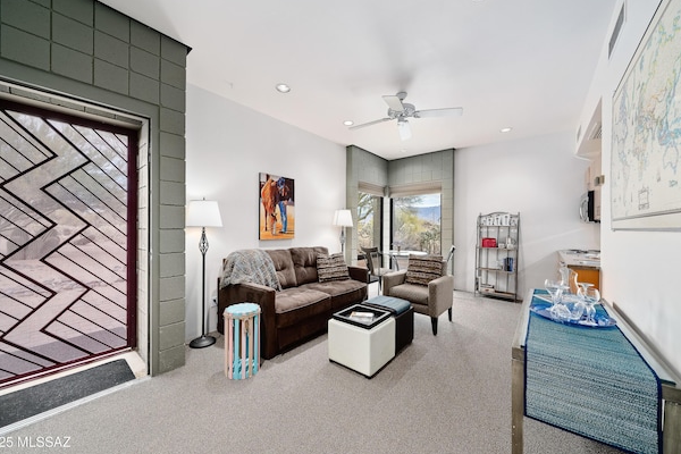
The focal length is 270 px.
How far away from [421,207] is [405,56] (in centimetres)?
406

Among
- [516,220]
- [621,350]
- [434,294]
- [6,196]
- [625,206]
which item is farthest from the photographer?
[516,220]

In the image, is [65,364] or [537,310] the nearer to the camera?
[537,310]

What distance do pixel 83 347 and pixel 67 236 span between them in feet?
3.30

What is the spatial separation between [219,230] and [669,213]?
140 inches

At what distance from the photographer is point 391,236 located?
664 cm

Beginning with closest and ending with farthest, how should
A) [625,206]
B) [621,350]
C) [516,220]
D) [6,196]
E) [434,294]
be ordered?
[621,350] < [625,206] < [6,196] < [434,294] < [516,220]

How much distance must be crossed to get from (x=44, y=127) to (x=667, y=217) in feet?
12.5

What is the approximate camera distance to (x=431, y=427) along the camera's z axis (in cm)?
180

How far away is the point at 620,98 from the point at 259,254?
3.31m

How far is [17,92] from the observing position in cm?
177

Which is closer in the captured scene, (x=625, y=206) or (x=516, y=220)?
(x=625, y=206)

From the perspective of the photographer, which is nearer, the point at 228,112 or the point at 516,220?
the point at 228,112

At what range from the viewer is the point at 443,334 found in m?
3.32

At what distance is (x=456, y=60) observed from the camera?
2.57 meters

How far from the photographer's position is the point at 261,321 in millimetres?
2689

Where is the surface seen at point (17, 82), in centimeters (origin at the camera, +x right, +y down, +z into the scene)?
(-204, -91, 165)

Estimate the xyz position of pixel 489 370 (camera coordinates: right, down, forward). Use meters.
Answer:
(1.33, 1.29, 2.51)

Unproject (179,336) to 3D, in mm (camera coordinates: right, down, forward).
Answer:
(-1425, 965, 2398)

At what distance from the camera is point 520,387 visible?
47.1 inches

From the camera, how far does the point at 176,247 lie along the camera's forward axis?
7.70 feet

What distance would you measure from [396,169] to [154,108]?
16.2 ft

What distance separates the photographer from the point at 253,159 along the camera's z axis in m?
3.69
